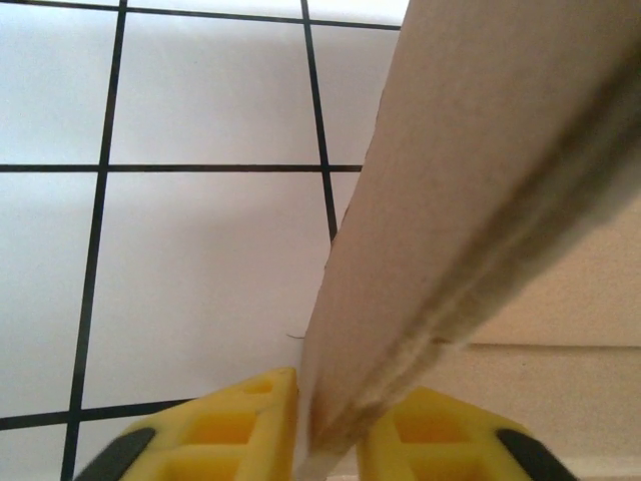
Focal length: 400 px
1. In this picture, the cardboard at pixel x=435, y=234 is left of the gripper or right?
Right
